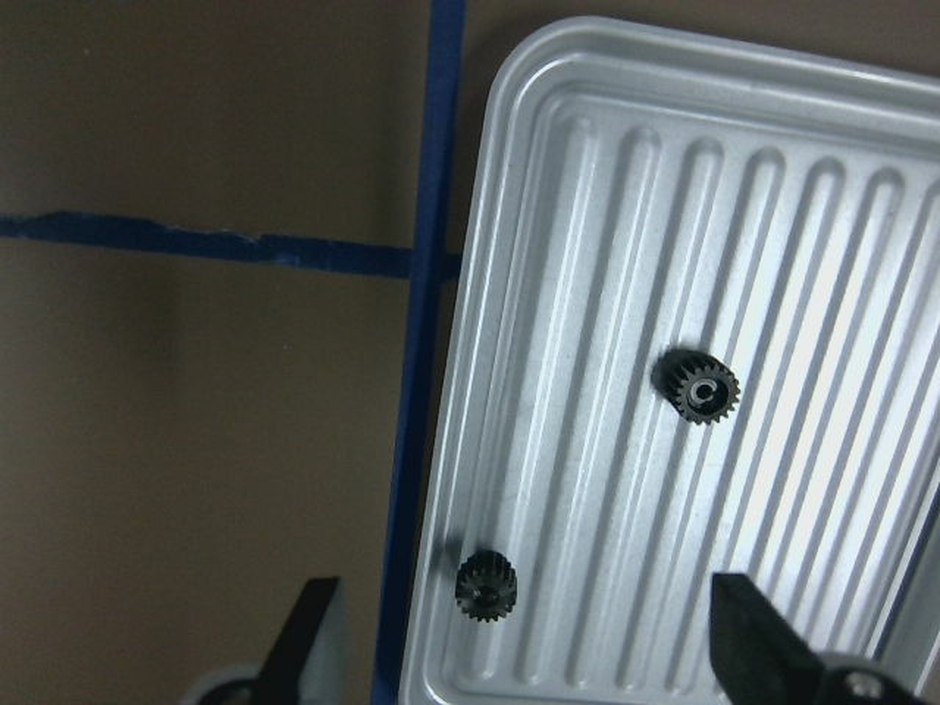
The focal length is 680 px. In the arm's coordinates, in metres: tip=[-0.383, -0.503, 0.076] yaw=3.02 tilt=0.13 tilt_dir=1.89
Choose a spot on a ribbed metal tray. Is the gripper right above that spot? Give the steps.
Ribbed metal tray: at (589, 178)
Spot straight below the gripper: (494, 466)
Offset right in the image: about 0.032 m
Offset up in the image: about 0.097 m
Image right, in the arm's axes = (cos(yaw), sin(yaw)) = (cos(3.02), sin(3.02)) = (-0.993, 0.121)
Image up, in the arm's axes = (-sin(yaw), cos(yaw)) = (-0.121, -0.993)
Move = offset right * image right + offset up * image up = 0.032 * (-0.993, 0.121) + 0.097 * (-0.121, -0.993) = (-0.044, -0.092) m
New position = tip + move = (-0.383, -0.503) + (-0.044, -0.092) = (-0.427, -0.595) m
Length of the move = sqrt((-0.044)^2 + (-0.092)^2) = 0.102 m
Lined up (within 0.02 m)? 0.102 >= 0.02, so no
